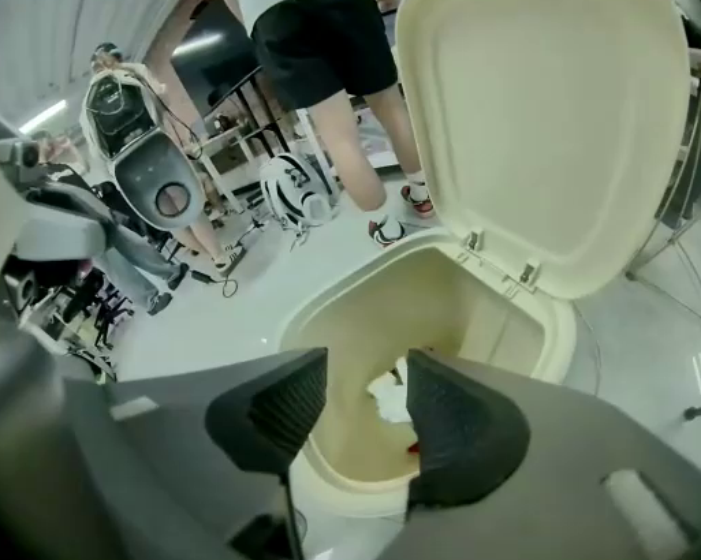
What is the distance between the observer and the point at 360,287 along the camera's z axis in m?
0.247

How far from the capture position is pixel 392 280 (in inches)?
10.18

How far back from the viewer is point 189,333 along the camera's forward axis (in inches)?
39.70

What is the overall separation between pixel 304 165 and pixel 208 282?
90.6 cm

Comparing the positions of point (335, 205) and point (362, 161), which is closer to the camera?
point (362, 161)

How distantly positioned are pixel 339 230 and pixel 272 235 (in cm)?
51.0

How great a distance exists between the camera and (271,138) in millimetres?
1800

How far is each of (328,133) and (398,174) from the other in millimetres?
888

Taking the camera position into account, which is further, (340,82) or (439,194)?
(340,82)

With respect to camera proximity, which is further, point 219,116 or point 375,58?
point 219,116

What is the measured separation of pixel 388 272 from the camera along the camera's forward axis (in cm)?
24.8

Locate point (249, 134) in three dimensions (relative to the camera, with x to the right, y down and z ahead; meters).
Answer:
(-0.816, -1.097, 1.288)

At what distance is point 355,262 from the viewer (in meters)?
0.872

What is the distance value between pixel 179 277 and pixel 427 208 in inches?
73.77

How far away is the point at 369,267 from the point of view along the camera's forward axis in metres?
0.243

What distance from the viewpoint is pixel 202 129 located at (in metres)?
1.567

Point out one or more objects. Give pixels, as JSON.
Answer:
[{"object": "bin", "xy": [336, 312]}]

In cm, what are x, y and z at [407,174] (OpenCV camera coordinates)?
(22.6, -42.0, 73.0)
